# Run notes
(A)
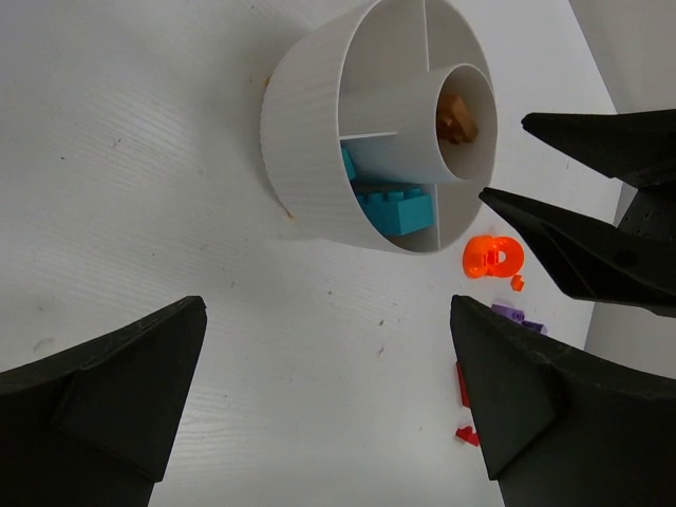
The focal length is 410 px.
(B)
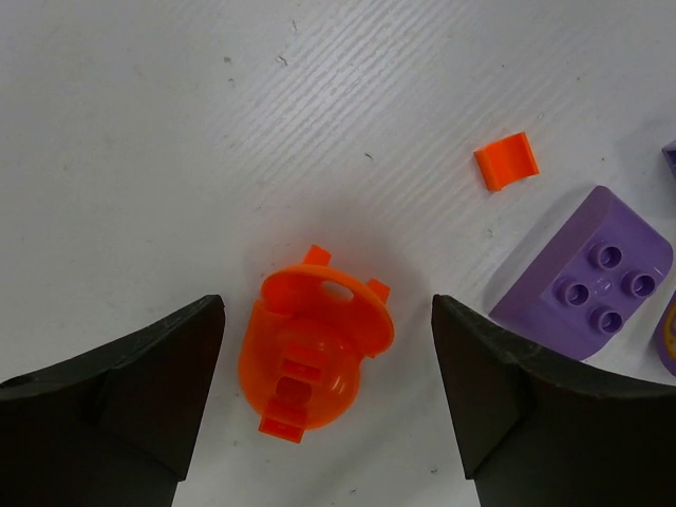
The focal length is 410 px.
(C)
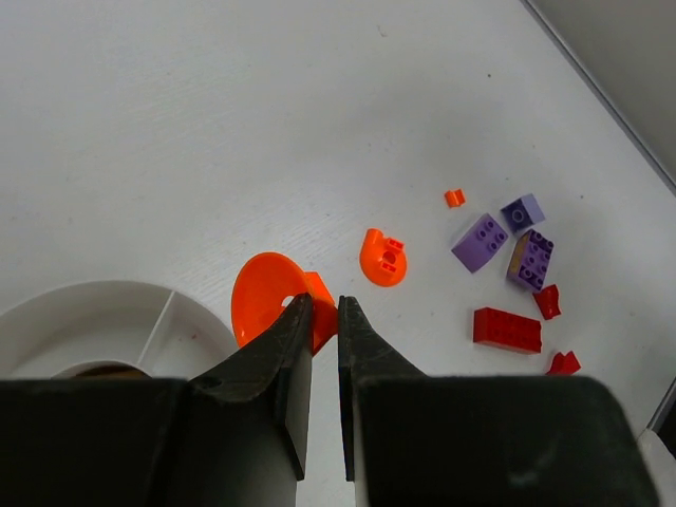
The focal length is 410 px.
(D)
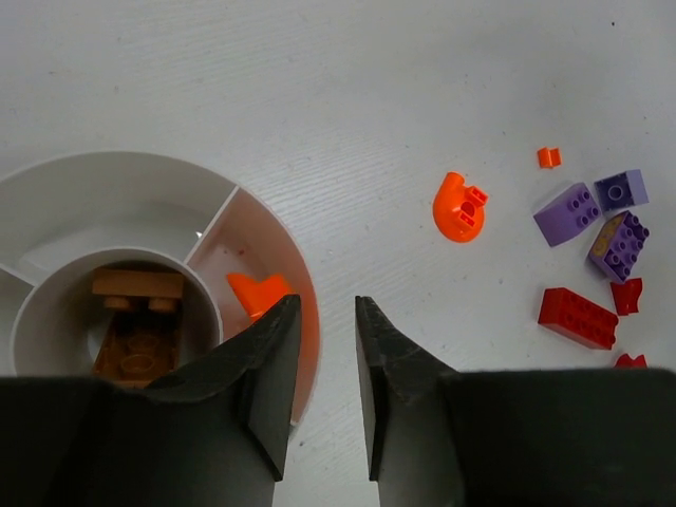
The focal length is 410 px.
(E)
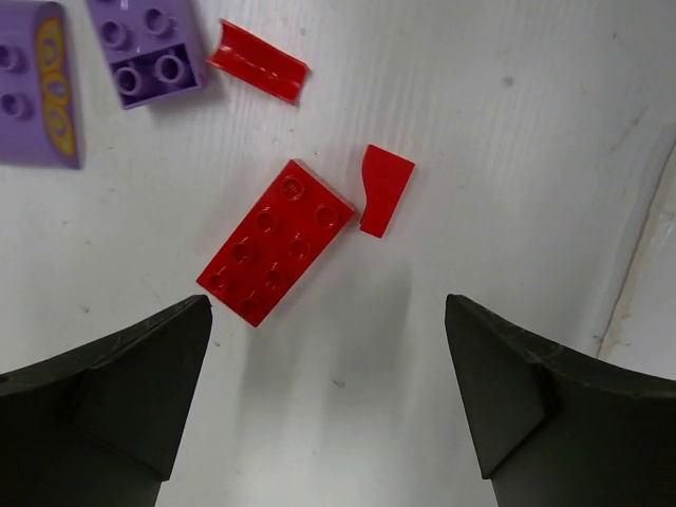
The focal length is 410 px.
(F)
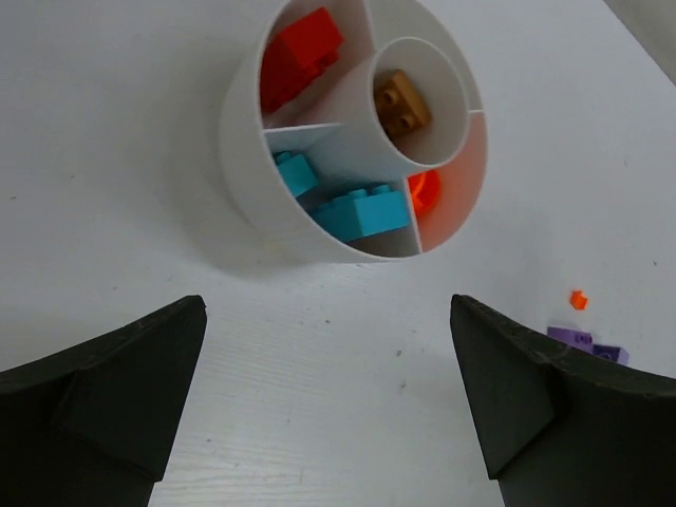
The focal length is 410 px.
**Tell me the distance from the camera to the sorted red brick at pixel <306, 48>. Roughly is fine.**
0.19 metres

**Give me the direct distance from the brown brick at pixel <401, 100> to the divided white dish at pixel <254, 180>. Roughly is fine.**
0.09 metres

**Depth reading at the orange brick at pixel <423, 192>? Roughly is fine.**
0.26 metres

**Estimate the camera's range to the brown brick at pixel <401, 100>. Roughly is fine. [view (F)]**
0.22 metres

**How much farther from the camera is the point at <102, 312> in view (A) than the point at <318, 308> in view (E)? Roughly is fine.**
0.03 metres

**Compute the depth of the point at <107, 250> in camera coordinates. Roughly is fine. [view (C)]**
0.30 metres

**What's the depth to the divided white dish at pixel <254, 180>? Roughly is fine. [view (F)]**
0.20 metres

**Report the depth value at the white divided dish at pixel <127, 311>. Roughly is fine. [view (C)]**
0.23 metres

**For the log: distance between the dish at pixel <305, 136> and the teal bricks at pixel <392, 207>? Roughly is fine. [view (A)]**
0.06 metres

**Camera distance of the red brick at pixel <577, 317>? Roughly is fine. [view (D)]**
0.33 metres

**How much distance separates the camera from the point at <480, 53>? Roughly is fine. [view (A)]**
0.26 metres

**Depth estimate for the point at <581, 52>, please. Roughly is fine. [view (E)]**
0.16 metres

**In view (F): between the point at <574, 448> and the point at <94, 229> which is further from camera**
the point at <94, 229>

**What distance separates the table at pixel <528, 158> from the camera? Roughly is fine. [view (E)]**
0.17 metres

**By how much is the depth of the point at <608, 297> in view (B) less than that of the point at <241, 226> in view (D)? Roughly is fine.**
0.05 metres

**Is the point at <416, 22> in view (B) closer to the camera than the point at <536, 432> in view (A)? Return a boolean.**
false

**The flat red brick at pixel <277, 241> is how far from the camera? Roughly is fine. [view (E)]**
0.16 metres

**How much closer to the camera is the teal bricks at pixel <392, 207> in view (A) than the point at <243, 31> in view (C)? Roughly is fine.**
0.17 metres

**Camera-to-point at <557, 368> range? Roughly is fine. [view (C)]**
0.40 metres

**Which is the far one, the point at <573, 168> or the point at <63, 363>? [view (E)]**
the point at <573, 168>

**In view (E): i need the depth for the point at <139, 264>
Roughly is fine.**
0.19 metres

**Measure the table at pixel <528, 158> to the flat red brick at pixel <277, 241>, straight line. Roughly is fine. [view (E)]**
0.11 metres

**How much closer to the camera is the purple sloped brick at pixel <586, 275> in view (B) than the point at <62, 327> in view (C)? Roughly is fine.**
0.08 metres

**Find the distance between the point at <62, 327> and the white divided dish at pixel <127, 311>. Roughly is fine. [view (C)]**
0.03 metres

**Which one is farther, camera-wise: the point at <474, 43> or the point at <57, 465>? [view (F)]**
the point at <474, 43>

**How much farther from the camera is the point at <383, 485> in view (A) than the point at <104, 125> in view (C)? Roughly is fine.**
0.07 metres

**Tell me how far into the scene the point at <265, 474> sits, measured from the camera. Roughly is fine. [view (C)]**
0.07 metres

